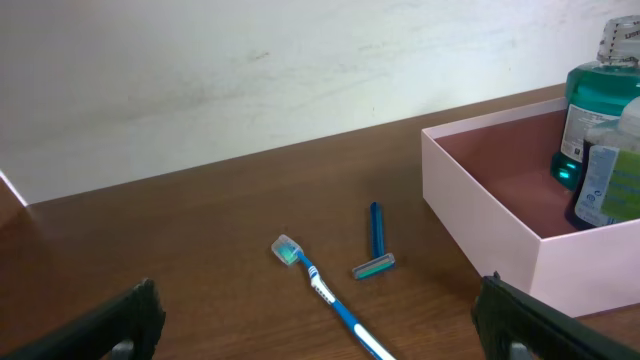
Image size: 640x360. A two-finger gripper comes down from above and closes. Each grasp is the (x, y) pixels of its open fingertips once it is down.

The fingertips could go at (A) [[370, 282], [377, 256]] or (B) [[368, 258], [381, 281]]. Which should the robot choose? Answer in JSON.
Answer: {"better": "B", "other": "slips"}

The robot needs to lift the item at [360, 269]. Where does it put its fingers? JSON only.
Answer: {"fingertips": [[368, 257], [380, 281]]}

